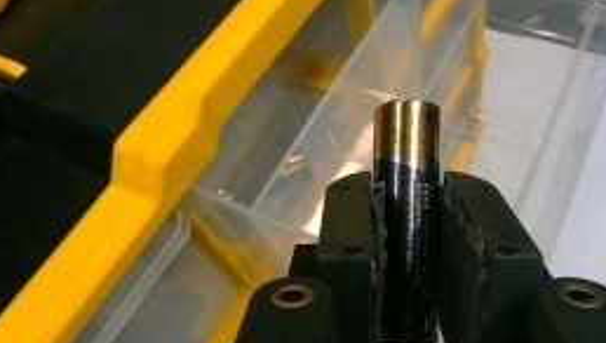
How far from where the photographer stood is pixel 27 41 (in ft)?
0.653

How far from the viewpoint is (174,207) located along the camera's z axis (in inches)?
5.92

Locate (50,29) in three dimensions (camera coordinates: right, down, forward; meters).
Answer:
(-0.091, -0.052, 0.200)

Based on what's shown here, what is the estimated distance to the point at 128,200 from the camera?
0.457ft

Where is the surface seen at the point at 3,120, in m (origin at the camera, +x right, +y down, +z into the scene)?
(-0.089, -0.015, 0.165)

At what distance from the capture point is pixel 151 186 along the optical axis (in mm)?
138

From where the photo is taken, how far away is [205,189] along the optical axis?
15.0 centimetres

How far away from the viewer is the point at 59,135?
0.152 meters

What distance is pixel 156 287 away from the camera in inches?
6.74

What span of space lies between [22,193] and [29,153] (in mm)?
14

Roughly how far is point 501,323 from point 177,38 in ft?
0.418

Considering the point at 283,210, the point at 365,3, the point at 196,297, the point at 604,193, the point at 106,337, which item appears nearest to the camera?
the point at 106,337

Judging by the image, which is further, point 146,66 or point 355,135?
point 355,135

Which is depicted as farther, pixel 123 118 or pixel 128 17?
pixel 128 17

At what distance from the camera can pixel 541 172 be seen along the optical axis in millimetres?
131

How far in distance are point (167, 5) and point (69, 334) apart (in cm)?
10.3

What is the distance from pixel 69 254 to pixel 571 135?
0.455 feet
